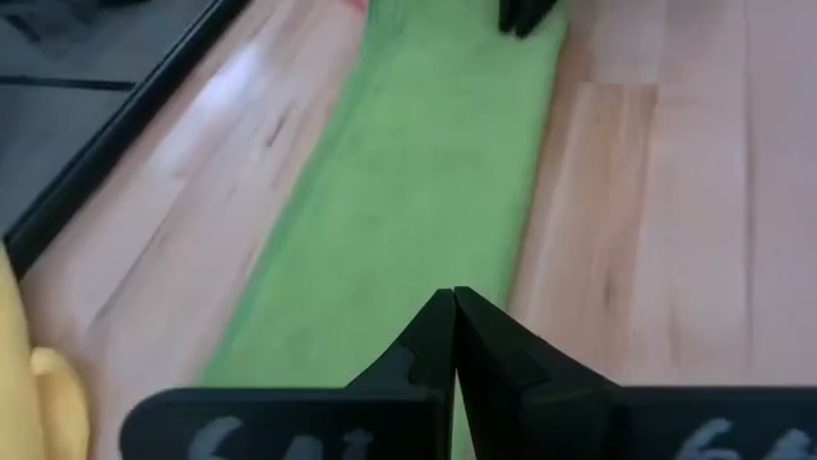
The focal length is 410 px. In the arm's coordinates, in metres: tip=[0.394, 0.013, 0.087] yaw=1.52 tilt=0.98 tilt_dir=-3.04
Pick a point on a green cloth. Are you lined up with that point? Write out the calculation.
Green cloth: at (401, 224)
Going straight down, the gripper lands at: (484, 394)
Offset right in the image ≈ -0.038 m
Offset up in the image ≈ 0.097 m
Image right, in the arm's axes = (cos(yaw), sin(yaw)) = (cos(1.52), sin(1.52)) = (0.051, 0.999)
Image up, in the arm's axes = (-sin(yaw), cos(yaw)) = (-0.999, 0.051)
Move = offset right × image right + offset up × image up = -0.038 × (0.051, 0.999) + 0.097 × (-0.999, 0.051) = (-0.099, -0.033) m
Goal = tip + move = (0.394, 0.013) + (-0.099, -0.033) = (0.295, -0.020) m
Length of the move = √((-0.099)² + (-0.033)²) = 0.104 m
Lined up (within 0.02 m)? 0.104 ≥ 0.02, so no
